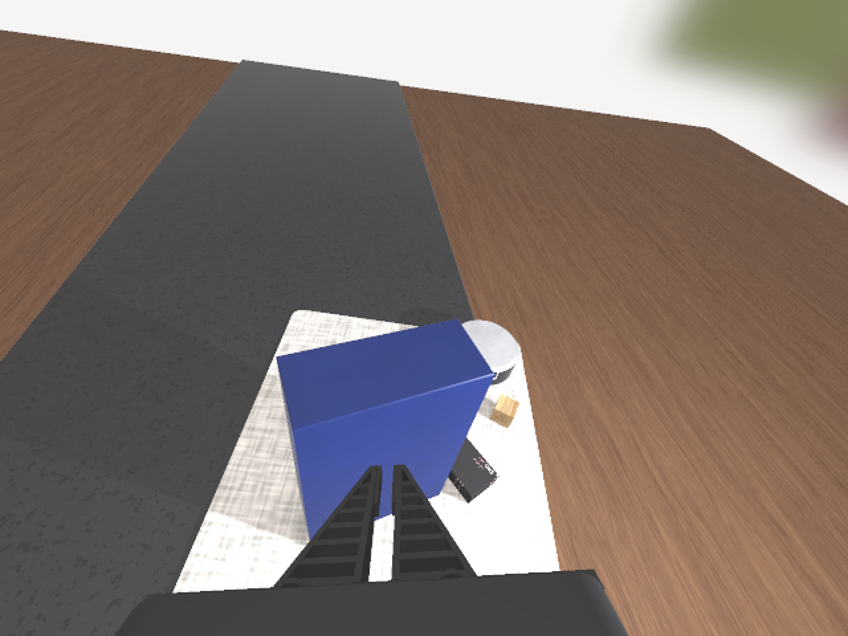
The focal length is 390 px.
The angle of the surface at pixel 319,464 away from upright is 0°.
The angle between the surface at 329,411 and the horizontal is 0°.
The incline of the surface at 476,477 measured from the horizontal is 0°.
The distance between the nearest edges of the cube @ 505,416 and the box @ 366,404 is 9.0 cm.
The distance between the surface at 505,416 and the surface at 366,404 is 25.3 cm.
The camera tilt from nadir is 46°.
